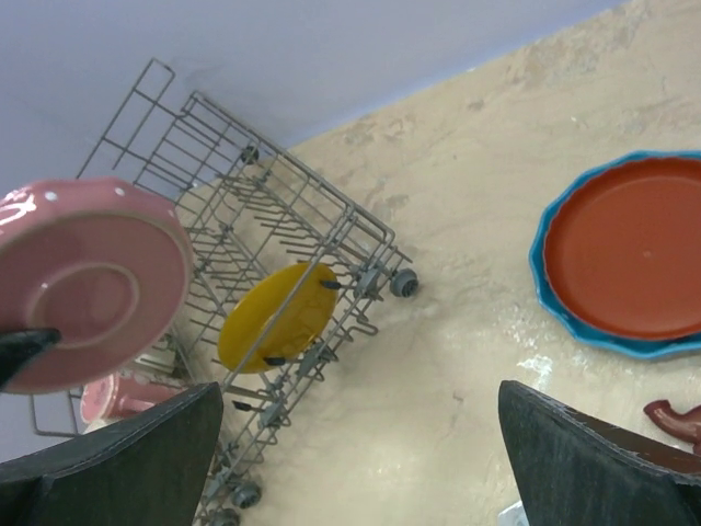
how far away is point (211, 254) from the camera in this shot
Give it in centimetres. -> 86.7 cm or so.
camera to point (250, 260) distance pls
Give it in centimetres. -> 78.2 cm.
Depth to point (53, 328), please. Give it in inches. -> Roughly 14.0 in.
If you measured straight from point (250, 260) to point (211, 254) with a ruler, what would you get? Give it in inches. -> Somewhere around 4.8 in.
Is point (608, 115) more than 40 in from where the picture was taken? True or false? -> False
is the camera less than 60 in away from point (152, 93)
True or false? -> True
